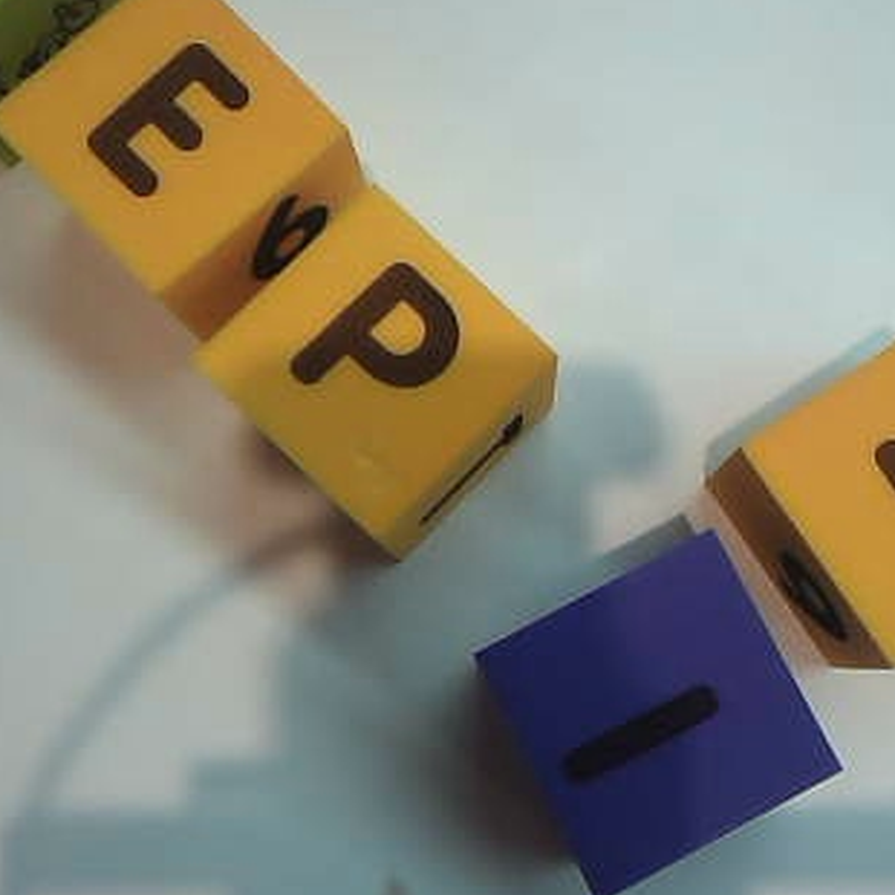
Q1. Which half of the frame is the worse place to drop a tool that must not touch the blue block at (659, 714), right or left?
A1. right

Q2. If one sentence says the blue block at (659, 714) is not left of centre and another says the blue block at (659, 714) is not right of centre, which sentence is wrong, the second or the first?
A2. the second

